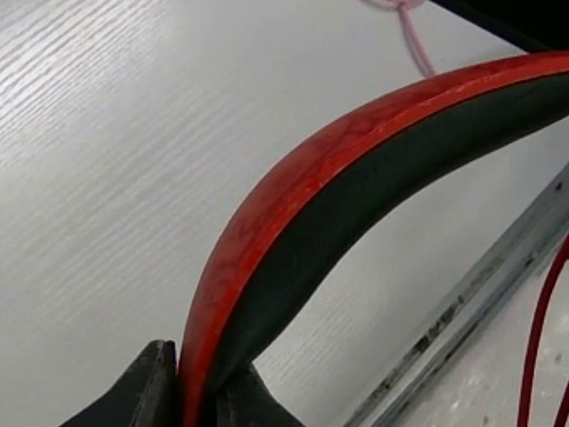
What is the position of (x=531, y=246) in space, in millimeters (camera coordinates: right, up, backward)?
(164, -23, -452)

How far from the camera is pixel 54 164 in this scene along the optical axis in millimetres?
338

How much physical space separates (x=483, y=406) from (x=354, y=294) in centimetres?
11.4

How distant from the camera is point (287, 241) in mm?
110

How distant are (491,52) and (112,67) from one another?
258 mm

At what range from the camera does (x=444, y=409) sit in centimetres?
40.5

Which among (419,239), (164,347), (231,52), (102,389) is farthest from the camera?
(419,239)

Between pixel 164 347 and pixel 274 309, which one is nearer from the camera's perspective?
pixel 274 309

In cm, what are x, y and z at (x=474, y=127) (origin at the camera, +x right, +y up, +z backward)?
(3.2, 1.4, -11.5)

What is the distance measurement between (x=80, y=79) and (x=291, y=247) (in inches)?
10.88

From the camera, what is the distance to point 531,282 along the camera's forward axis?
0.45 metres

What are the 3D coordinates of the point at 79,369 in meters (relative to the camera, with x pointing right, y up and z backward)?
(-0.106, -0.081, -0.324)

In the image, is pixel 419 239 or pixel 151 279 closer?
pixel 151 279

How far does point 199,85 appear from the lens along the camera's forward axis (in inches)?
14.89

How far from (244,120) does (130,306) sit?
4.95 inches

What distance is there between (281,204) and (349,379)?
0.962ft

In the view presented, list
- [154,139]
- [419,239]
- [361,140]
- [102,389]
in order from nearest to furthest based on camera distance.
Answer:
[361,140] → [102,389] → [154,139] → [419,239]

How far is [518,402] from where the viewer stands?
42.6cm

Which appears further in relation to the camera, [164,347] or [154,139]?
[154,139]

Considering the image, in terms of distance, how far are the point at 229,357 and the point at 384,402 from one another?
30.1 cm

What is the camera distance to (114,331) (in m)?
0.34

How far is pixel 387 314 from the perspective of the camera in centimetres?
40.2

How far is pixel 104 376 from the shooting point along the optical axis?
329 millimetres
